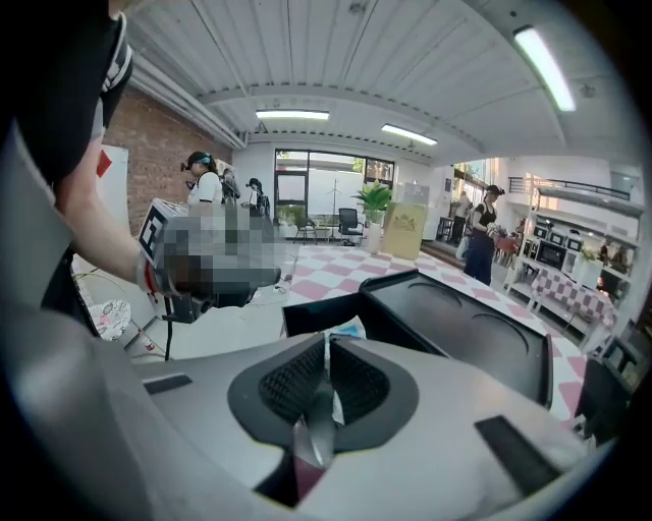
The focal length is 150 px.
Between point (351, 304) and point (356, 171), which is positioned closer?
point (351, 304)

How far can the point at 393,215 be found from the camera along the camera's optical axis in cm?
59.7

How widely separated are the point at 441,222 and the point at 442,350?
19.216ft

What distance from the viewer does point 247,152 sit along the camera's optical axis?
3.536 m

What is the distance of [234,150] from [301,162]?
76.39 inches

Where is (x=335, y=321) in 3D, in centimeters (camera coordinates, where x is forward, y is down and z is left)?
(21.9, 9.7, -1.4)

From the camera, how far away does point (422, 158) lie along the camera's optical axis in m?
3.833

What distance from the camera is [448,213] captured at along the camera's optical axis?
14.840 feet

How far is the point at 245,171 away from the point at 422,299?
493.1 cm

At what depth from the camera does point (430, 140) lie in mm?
2224

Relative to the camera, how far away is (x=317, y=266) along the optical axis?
47.8 cm

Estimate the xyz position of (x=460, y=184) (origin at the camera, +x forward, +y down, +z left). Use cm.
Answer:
(430.8, -265.9, -500.8)

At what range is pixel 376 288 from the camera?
0.218 m

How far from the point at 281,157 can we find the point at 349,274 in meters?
4.660

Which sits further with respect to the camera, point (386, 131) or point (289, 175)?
point (289, 175)

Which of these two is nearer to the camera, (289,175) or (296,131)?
(296,131)

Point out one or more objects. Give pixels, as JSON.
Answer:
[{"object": "box", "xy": [468, 341]}]

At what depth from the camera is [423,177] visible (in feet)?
13.286
